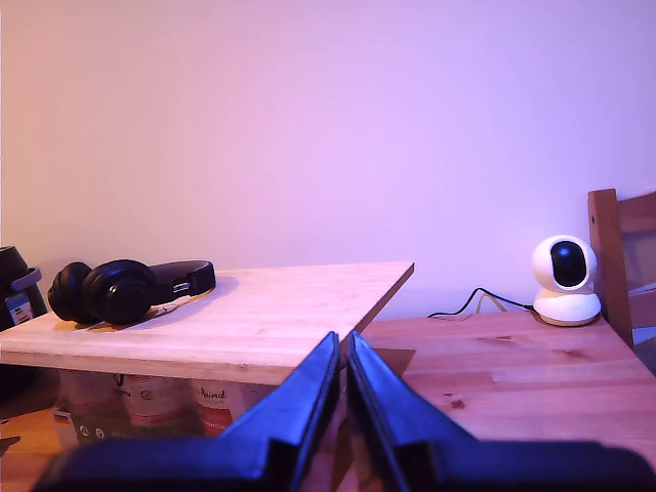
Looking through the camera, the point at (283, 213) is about 0.806 metres away.
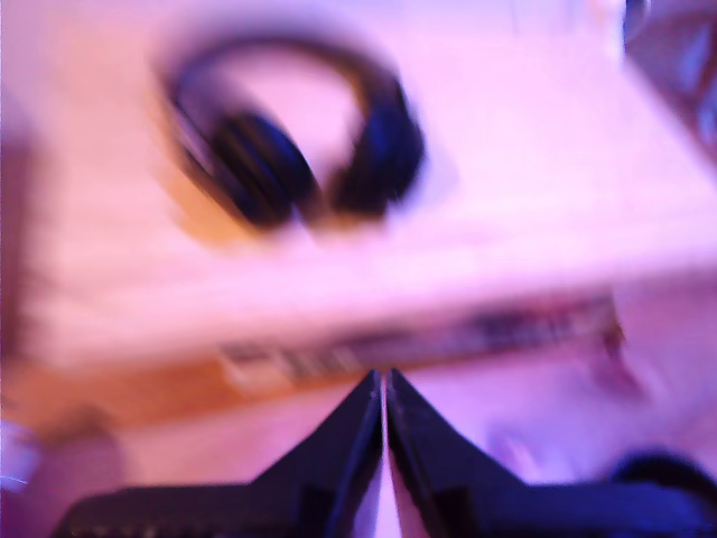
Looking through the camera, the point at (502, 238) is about 0.308 metres away.
